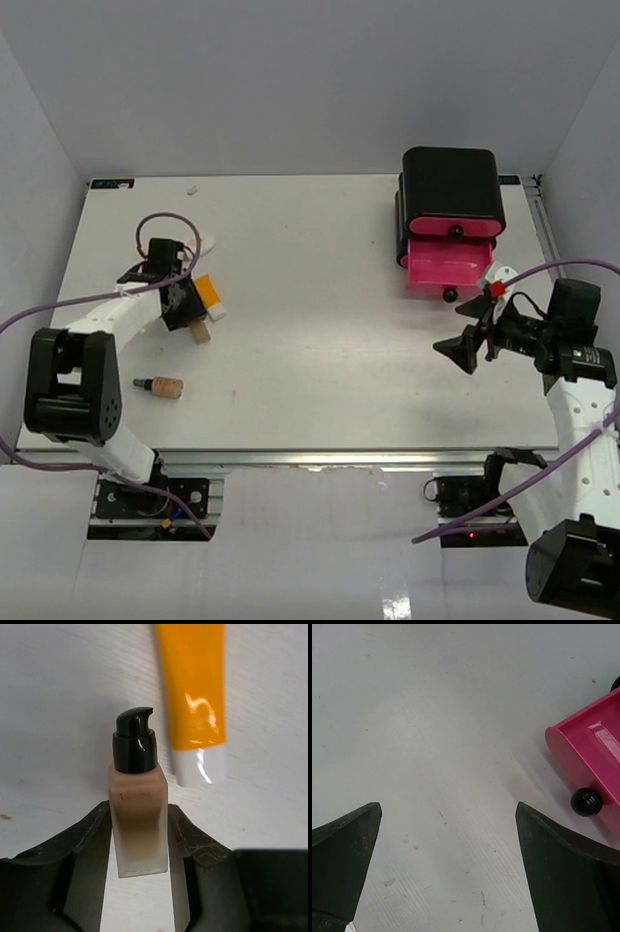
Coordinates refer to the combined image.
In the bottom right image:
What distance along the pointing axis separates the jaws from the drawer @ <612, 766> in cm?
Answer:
Still 11.8 centimetres.
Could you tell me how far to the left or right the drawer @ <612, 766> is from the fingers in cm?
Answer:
Roughly 18.6 centimetres to the right for the drawer @ <612, 766>.
